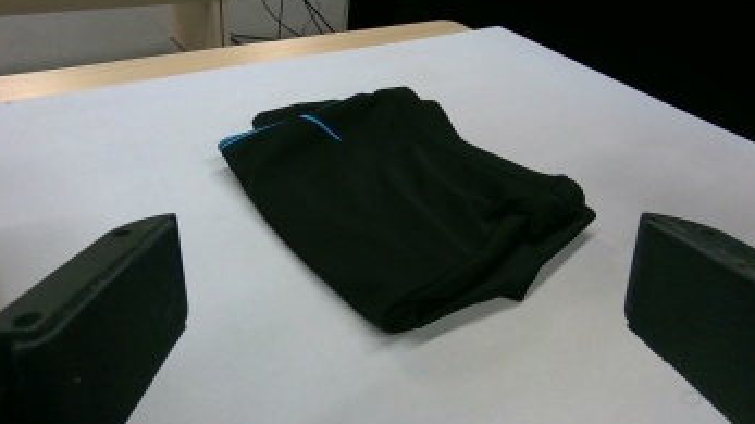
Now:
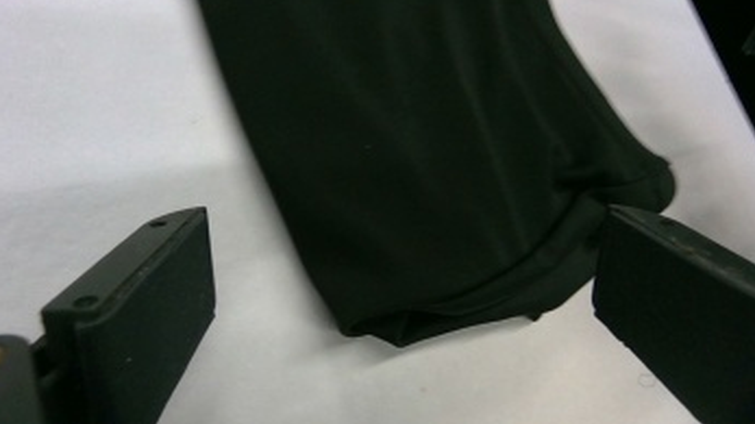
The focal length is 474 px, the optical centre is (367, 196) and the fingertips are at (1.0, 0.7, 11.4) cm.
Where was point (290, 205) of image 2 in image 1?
[328, 276]
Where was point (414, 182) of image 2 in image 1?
[391, 247]
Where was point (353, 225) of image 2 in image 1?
[364, 274]
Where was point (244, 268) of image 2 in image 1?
[320, 317]
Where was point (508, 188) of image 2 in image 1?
[450, 230]
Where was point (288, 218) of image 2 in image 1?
[331, 284]
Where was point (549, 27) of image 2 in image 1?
[459, 146]
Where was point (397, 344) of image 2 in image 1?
[418, 326]
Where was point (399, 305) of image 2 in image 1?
[397, 298]
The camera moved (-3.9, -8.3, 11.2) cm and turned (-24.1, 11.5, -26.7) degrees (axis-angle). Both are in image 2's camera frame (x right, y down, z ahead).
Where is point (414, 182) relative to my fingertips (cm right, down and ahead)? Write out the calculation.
In image 1: (391, 247)
Lens distortion: small
Without the rotation = (391, 247) rotated by (24.1, -11.5, 26.7) degrees = (318, 31)
Disparity in y = 31 - 182 = -151 px
Pixels from centre = 31 - 196 = -165 px
Depth = (focal length * move down - pixels from centre * move ahead) / disparity = (474 * (-8.3) - (-165) * 11.2) / (-151) = (-3934.2 - (-1848)) / (-151) = -2086.2 / (-151) = 13.8 cm
Right of the camera = (x - centre x) * depth / focal length = (414 - 367) * 13.8 / 474 = 1.4 cm
Down from the camera = (y - centre y) * depth / focal length = (182 - 196) * 13.8 / 474 = -0.4 cm
Offset = (right, down, depth) - fingertips = (1.4, -0.4, 13.8) - (1.0, 0.7, 11.4) = (0.4, -1.1, 2.4) cm
Between the fingers? no
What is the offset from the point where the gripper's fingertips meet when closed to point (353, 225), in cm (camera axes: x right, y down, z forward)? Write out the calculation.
In image 1: (364, 274)
Lens distortion: small
Without the rotation = (364, 274) rotated by (24.1, -11.5, 26.7) degrees = (279, 44)
Disparity in y = 44 - 225 = -181 px
Pixels from centre = 44 - 196 = -152 px
Depth = (focal length * move down - pixels from centre * move ahead) / disparity = (474 * (-8.3) - (-152) * 11.2) / (-181) = (-3934.2 - (-1702.4)) / (-181) = -2231.8 / (-181) = 12.3 cm
Right of the camera = (x - centre x) * depth / focal length = (353 - 367) * 12.3 / 474 = -0.4 cm
Down from the camera = (y - centre y) * depth / focal length = (225 - 196) * 12.3 / 474 = 0.8 cm
Offset = (right, down, depth) - fingertips = (-0.4, 0.8, 12.3) - (1.0, 0.7, 11.4) = (-1.4, 0.1, 0.9) cm
Between the fingers? maybe
